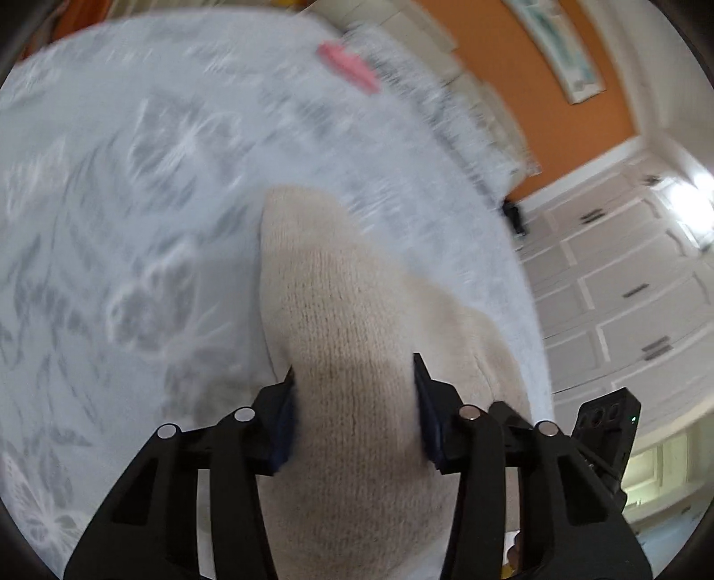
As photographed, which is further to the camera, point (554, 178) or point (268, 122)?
point (554, 178)

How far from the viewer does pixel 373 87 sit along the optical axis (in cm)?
69.0

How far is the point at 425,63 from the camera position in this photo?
1.134 metres

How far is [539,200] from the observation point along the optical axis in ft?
6.707

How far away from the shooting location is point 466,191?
3.187 feet

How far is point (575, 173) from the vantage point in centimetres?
172.6

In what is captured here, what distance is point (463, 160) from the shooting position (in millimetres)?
1219

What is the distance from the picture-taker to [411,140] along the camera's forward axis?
719 mm

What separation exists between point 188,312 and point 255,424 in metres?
0.106

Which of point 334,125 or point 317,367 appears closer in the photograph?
point 317,367

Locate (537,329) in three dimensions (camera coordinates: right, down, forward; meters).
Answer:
(0.814, 0.178, 1.032)

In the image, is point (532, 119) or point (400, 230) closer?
point (400, 230)

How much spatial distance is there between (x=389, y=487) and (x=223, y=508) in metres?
0.067

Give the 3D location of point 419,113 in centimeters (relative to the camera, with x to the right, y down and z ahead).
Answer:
(29.9, -84.0, 108.4)

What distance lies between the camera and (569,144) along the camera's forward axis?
1.507 metres

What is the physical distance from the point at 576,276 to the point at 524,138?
1.109m

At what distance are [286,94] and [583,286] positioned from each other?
2.121 metres

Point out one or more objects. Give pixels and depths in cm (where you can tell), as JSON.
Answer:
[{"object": "grey butterfly-print bed", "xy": [134, 201], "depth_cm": 13.7}, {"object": "cream knit garment", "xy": [339, 312]}]
